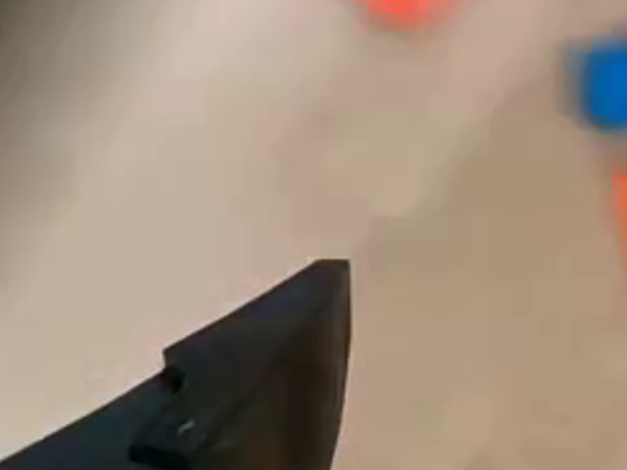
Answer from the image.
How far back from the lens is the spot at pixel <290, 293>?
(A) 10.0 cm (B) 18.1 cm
(A) 10.0 cm
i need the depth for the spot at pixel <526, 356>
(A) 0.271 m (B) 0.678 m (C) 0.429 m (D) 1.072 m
(A) 0.271 m
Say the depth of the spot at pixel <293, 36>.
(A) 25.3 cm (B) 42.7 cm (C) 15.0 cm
(A) 25.3 cm
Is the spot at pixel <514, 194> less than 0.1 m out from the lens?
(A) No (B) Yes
(A) No
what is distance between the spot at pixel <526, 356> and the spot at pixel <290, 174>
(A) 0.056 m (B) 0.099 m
(B) 0.099 m
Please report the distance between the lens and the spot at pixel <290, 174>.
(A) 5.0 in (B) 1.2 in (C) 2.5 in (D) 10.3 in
(D) 10.3 in
